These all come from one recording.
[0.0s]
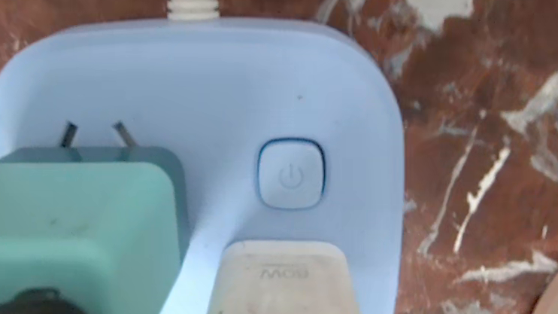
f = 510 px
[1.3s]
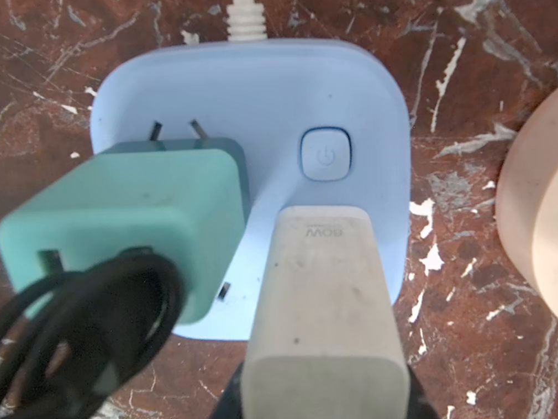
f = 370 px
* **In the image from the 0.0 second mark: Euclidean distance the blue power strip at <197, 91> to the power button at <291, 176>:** 0.027 m
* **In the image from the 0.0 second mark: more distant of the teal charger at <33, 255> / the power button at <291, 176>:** the power button
